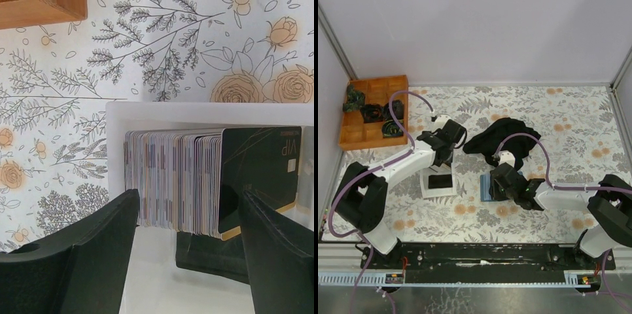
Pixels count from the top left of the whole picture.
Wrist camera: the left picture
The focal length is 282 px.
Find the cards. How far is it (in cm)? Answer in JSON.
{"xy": [176, 180], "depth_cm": 14.8}
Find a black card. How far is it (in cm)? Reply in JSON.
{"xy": [261, 164], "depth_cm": 15.3}
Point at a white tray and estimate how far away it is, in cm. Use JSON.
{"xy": [221, 112], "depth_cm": 13.8}
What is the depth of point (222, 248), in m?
0.228
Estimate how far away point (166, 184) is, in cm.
15.1
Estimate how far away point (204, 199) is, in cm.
14.4
